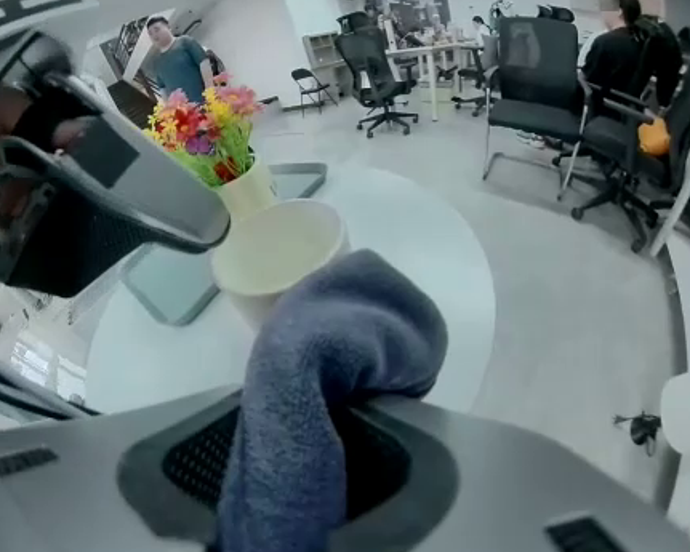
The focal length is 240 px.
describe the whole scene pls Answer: A robot gripper is holding a dark cloth above a white table that has a pale open container, a vase of bright flowers and some flat trays on it. Behind it is an office-like room with black chairs, a white desk and a light floor. A few people are in the background, including a man in a teal shirt.
Farther one, the point at [228, 47] or the point at [388, 381]? Answer: Looks like the point at [228, 47].
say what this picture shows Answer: A wrist camera view of a dark blue-grey cloth held over a white table, with a pale container and a vase of colorful flowers on it.
Less than 0.3 metres between the lens and the point at [122, 381]? (yes/no) Answer: yes
How far away does the dark blue-grey terry cloth @ [327, 354] sit from the point where this was shot? Answer: Its depth is about 0.082 metres.
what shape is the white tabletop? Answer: Round
Can you estimate how far the point at [228, 47] is from the dark blue-grey terry cloth @ [327, 354]? Answer: Close to 5.289 metres.
